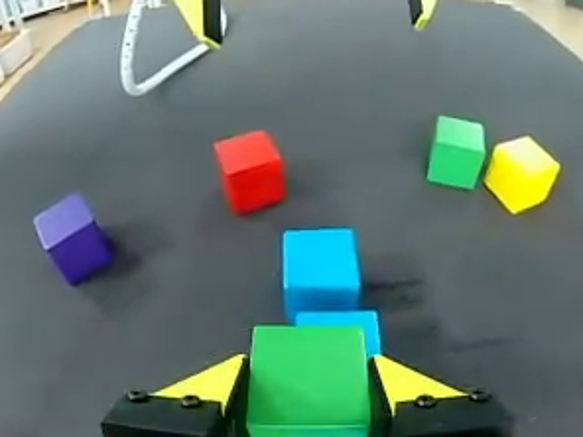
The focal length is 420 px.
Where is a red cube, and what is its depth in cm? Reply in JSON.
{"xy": [253, 166], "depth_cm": 21.3}
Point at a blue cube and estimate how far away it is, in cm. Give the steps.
Pixel: (318, 258)
Edge pixels: (281, 276), (358, 271)
Span in pixels = √((358 − 281)² + (276 − 271)²) = 77 px
Actual span ≈ 3.0 cm
Distance = focal length × actual span / span in pixels = 420 × 3.0 / 77 = 16.4 cm
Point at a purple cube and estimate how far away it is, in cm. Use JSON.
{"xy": [67, 229], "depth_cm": 17.7}
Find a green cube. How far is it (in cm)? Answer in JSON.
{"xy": [308, 371], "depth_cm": 9.9}
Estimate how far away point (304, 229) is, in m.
0.220
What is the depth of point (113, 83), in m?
0.352
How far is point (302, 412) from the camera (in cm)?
9.0
